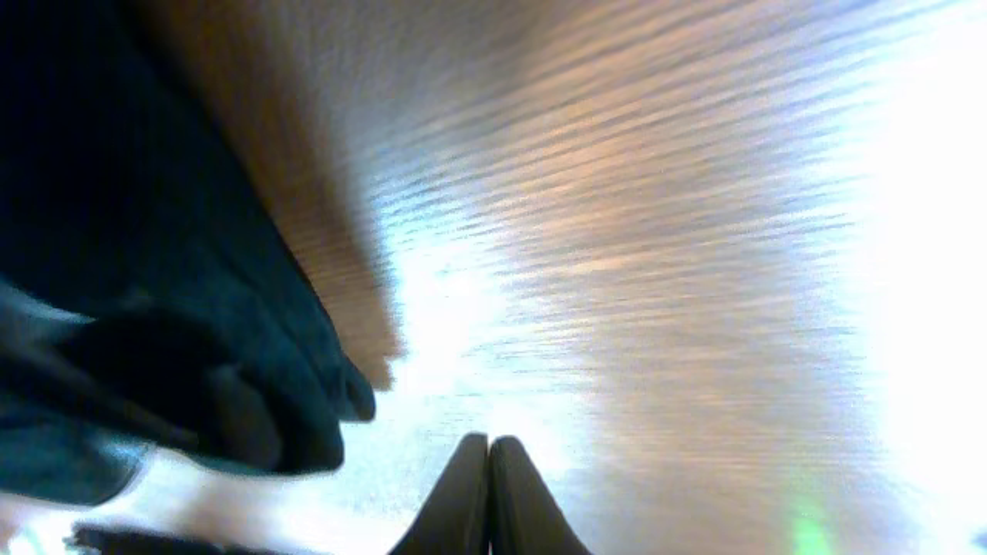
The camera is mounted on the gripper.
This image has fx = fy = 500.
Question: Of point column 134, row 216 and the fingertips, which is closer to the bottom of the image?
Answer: the fingertips

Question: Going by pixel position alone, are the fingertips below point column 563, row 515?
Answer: no

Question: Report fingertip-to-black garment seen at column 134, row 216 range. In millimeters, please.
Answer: roughly 85 mm

